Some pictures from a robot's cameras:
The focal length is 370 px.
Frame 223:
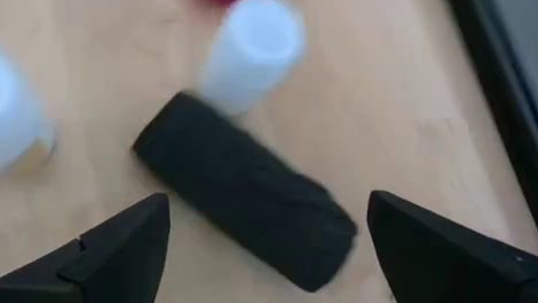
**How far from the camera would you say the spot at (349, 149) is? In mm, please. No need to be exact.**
210 mm

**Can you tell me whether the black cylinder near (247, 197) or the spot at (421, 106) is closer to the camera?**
the black cylinder near (247, 197)

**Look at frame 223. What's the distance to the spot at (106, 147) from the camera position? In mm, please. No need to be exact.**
162 mm

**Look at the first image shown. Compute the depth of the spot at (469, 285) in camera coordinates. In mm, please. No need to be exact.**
71 mm

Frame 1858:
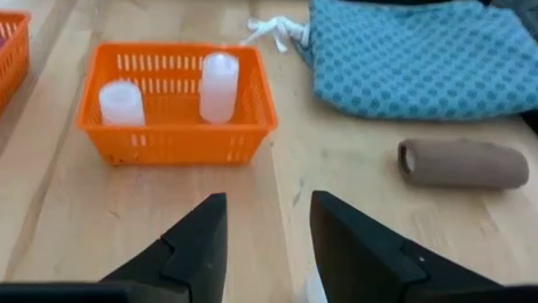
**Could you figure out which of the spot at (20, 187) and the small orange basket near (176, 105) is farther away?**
the small orange basket near (176, 105)

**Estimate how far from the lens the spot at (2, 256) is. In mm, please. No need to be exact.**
235 mm

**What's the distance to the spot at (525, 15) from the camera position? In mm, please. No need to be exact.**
2729 mm

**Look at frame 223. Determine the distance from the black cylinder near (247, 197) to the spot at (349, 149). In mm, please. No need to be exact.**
78 mm

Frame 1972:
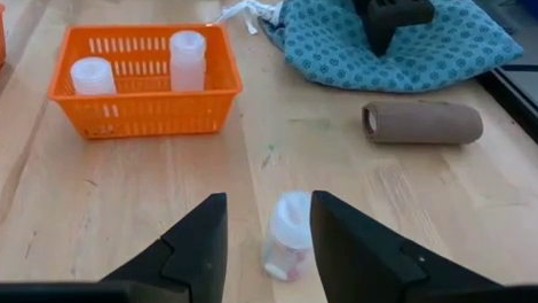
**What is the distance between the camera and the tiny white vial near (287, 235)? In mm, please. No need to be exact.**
219 mm

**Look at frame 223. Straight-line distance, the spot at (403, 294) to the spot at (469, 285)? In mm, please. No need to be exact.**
23 mm

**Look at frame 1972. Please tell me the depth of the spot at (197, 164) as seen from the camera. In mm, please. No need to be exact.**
310 mm

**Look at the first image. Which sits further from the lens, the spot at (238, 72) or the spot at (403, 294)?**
the spot at (238, 72)

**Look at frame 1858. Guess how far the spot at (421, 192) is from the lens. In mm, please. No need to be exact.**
342 mm

